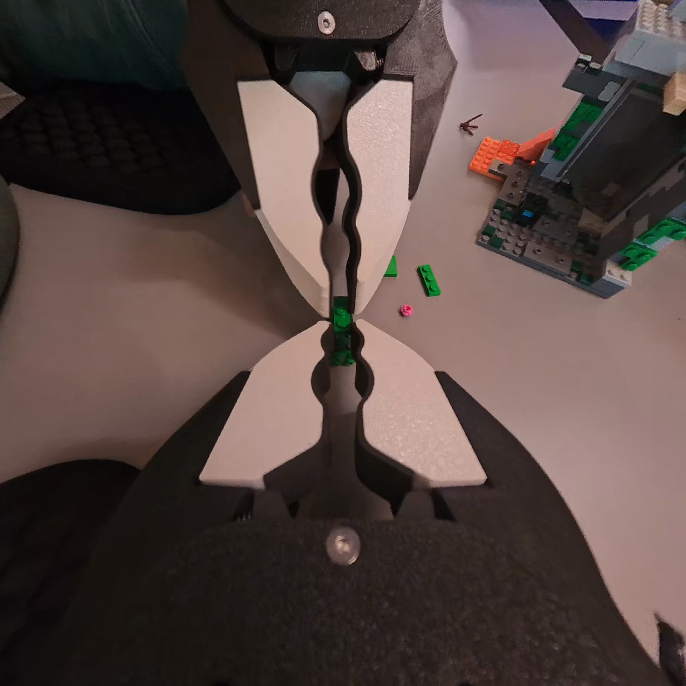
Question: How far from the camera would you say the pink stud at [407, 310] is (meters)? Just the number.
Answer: 0.184

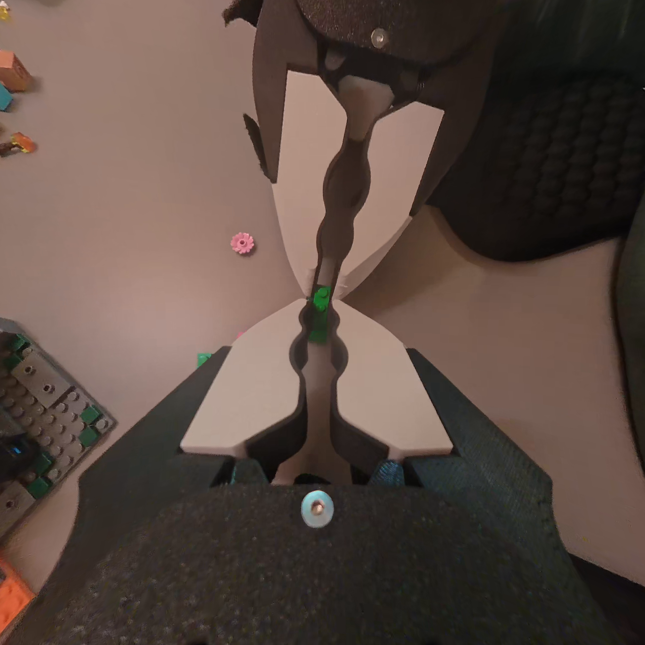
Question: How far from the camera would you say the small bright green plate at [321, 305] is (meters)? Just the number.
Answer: 0.143

